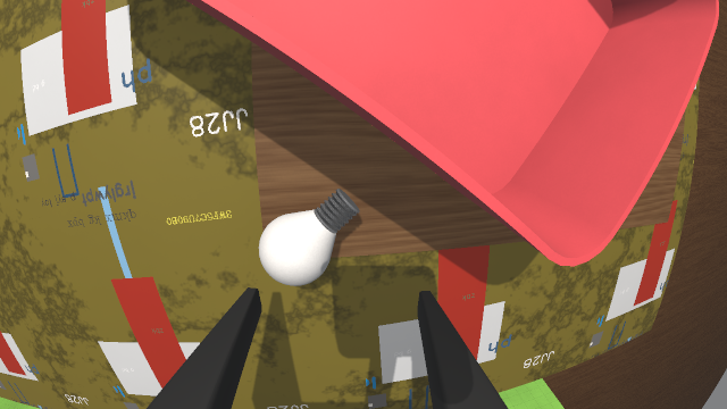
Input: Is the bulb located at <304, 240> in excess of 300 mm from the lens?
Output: Nope.
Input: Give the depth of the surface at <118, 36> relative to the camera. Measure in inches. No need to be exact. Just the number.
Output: 5
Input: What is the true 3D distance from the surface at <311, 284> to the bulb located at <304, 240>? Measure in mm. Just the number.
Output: 48
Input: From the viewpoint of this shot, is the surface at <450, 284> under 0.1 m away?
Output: Nope.
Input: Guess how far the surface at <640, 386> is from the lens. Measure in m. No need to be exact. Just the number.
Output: 1.68
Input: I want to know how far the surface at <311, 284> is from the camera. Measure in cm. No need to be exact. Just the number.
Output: 18
